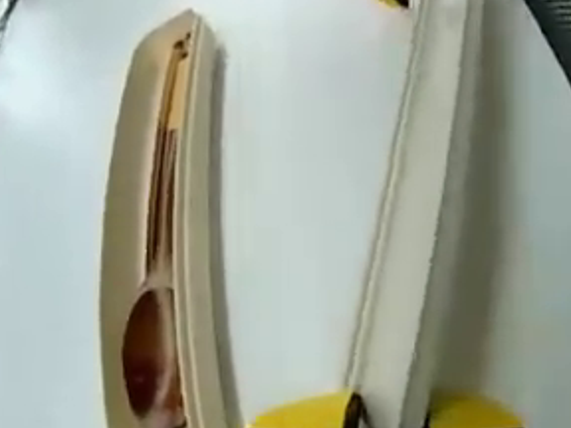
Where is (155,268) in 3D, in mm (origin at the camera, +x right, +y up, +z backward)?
(-56, -23, -172)

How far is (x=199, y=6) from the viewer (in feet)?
0.862

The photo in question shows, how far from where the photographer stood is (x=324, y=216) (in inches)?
6.15

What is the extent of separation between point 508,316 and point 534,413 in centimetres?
3.3

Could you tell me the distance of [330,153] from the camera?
0.540ft

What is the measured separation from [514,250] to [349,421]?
0.076 meters

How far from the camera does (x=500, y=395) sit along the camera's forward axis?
10.6 cm

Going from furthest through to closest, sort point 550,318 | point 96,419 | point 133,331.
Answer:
point 96,419
point 133,331
point 550,318

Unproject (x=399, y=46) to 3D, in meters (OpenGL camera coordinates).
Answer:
(0.047, 0.073, -0.167)

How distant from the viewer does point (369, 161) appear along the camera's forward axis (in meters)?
0.154

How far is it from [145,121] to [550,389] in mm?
221

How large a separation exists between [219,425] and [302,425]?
0.236 ft

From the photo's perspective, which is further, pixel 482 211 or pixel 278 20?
pixel 278 20

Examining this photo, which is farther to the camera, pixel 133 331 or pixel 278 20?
pixel 278 20

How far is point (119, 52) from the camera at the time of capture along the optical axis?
0.983ft

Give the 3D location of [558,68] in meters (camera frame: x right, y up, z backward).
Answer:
(0.102, 0.057, -0.129)

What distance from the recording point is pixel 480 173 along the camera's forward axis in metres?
0.132

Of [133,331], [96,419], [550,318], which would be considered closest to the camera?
[550,318]

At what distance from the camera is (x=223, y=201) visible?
184 mm

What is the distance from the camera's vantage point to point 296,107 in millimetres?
182

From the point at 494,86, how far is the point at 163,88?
0.566 ft

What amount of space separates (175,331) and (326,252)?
0.065 m

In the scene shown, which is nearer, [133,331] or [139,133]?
[133,331]
